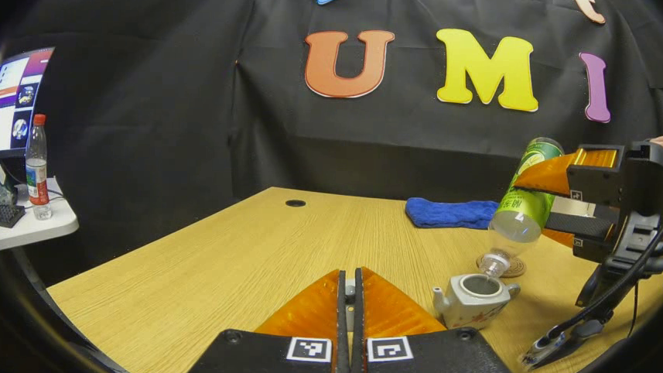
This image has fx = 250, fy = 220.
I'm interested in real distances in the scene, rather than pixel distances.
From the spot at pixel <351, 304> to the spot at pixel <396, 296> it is 2.3 centimetres.
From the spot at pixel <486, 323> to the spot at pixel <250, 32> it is 112.5 centimetres.
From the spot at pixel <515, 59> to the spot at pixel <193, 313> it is 102.0 centimetres.
